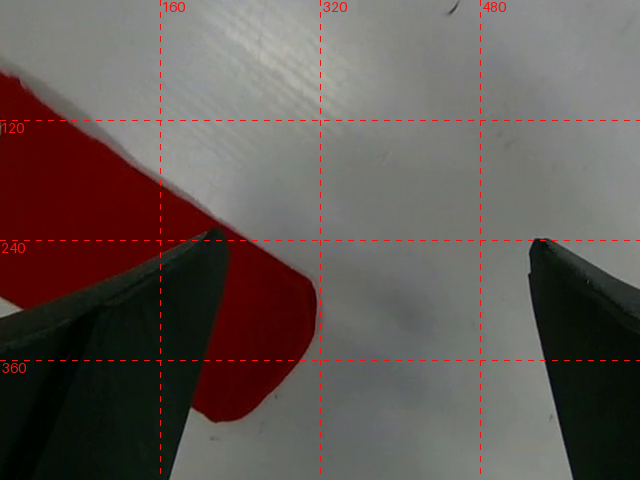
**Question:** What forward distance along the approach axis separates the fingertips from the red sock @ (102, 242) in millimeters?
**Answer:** 55 millimetres

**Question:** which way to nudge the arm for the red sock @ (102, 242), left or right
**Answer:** left

